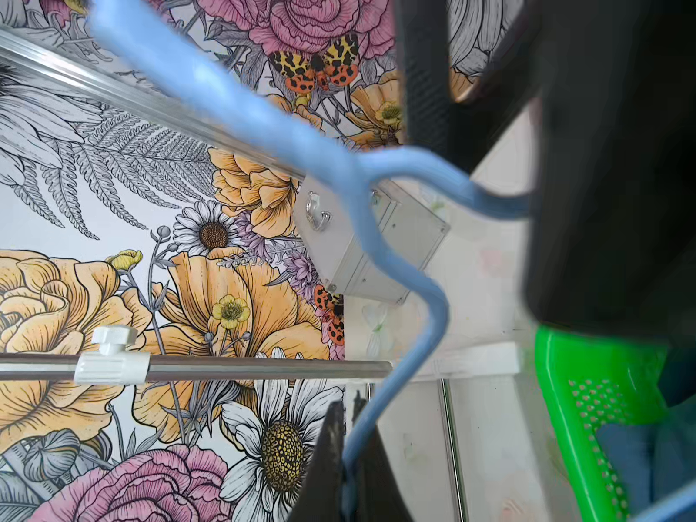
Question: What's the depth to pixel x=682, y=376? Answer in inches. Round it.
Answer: That's 9 inches.

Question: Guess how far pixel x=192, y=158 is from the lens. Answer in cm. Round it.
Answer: That's 61 centimeters.

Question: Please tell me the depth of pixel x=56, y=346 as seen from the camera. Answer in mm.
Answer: Estimated at 411 millimeters.

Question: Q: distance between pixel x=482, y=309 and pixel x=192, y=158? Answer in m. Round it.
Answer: About 0.61 meters apart.

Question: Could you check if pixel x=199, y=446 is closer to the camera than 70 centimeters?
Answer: Yes.

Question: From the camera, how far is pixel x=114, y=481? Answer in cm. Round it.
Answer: Its depth is about 40 centimeters.

